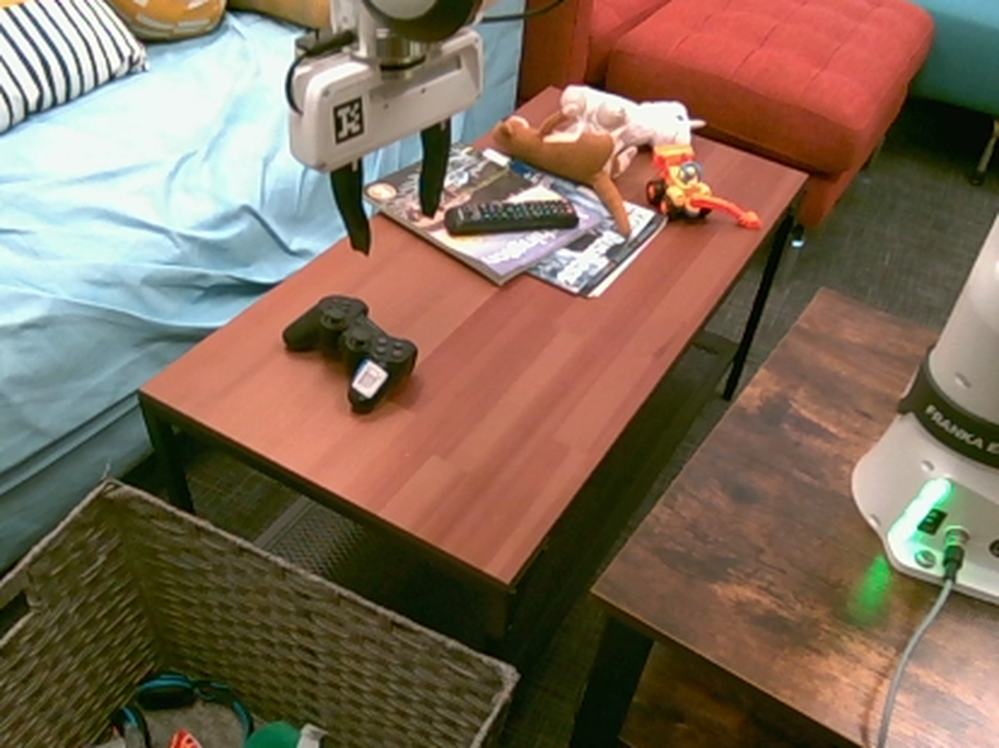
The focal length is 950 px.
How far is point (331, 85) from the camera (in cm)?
72.2
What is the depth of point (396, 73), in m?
0.755
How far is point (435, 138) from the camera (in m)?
0.851
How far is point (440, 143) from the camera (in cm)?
85.9
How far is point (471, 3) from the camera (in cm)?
60.1
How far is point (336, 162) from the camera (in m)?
0.763
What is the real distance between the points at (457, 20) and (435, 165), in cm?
26.4
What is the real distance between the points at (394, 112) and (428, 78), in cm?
4.6
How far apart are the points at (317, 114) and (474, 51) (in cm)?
17.5
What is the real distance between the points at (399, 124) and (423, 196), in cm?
10.9
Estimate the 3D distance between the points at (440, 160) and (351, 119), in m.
0.133
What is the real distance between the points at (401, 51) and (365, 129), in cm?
6.8
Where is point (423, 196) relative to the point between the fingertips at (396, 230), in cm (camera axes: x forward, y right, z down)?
1.3, 2.4, -3.5
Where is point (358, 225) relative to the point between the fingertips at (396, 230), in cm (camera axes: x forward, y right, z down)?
-5.2, -2.8, 0.8
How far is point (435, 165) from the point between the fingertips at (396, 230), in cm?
6.9
